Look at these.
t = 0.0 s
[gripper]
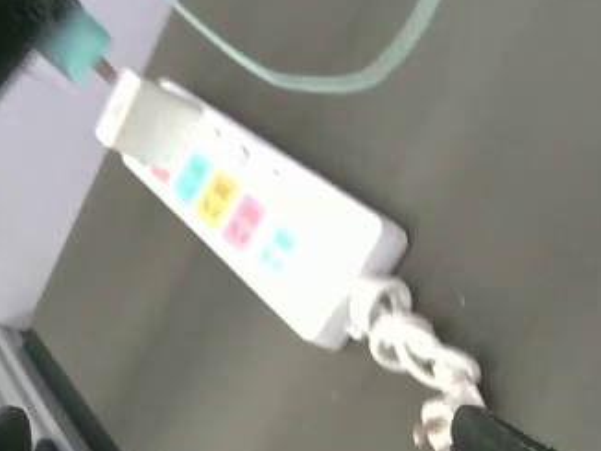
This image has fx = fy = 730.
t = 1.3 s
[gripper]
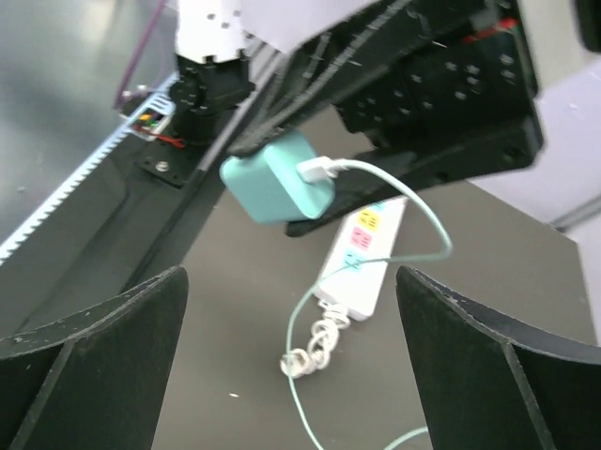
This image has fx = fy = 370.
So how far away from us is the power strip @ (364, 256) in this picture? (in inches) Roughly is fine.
Looks like 20 in.

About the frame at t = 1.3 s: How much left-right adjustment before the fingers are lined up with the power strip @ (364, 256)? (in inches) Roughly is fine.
4 in right.

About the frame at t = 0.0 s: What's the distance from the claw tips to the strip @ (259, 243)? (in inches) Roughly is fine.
The gap is 12 in.

